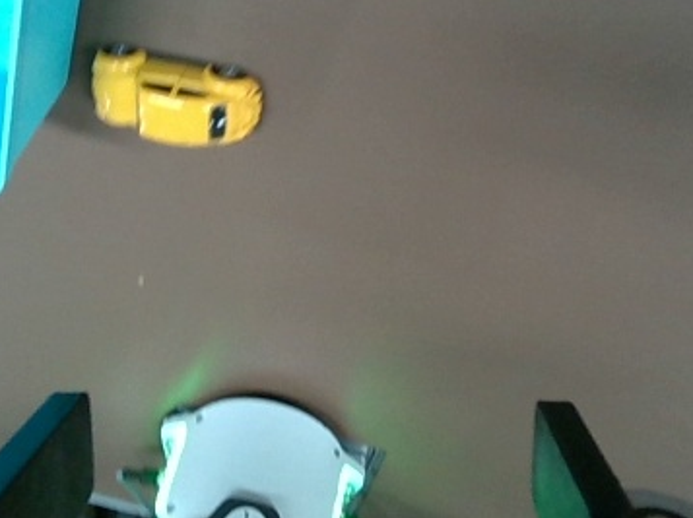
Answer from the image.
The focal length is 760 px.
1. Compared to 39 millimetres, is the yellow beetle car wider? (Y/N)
Y
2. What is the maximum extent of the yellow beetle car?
about 105 millimetres
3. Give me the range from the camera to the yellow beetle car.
about 446 millimetres
